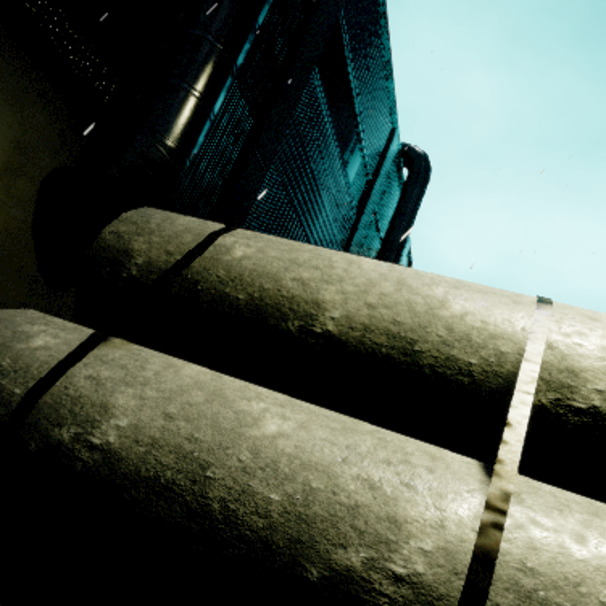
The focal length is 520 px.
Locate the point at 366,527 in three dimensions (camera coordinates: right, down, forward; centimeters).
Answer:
(36, 126, 273)

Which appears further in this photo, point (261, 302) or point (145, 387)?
point (261, 302)

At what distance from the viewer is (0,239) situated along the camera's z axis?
682 cm

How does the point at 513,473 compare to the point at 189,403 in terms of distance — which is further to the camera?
the point at 189,403

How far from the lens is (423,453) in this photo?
3.28 metres

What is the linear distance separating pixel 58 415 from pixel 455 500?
8.76 feet

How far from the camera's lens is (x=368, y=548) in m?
2.67

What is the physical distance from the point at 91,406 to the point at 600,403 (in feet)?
11.8

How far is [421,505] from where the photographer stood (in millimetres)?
2820

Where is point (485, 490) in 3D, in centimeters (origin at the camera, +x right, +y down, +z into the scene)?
(110, 113, 295)

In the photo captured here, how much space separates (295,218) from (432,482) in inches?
487

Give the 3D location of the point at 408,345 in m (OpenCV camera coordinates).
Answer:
(0.85, 0.36, 4.12)

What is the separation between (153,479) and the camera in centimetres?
312

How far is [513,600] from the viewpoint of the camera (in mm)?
2406

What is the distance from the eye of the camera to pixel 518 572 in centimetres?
250

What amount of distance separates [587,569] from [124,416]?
9.53 ft

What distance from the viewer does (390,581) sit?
256 centimetres

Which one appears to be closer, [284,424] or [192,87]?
[284,424]

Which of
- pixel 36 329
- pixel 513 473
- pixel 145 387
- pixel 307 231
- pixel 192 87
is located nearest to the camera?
pixel 513 473

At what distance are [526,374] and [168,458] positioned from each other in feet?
8.28

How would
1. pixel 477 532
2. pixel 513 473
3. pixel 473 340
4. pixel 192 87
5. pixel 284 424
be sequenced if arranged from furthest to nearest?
1. pixel 192 87
2. pixel 473 340
3. pixel 284 424
4. pixel 513 473
5. pixel 477 532

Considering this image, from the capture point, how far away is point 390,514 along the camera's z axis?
110 inches

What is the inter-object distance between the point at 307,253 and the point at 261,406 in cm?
190
